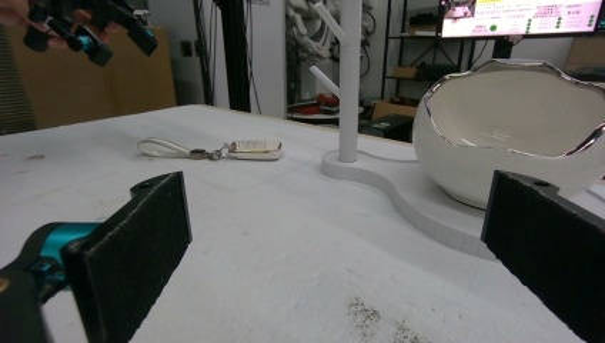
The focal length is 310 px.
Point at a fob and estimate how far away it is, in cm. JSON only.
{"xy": [244, 149], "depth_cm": 38.8}
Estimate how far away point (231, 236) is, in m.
0.232
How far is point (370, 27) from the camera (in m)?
3.074
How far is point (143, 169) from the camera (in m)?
0.360
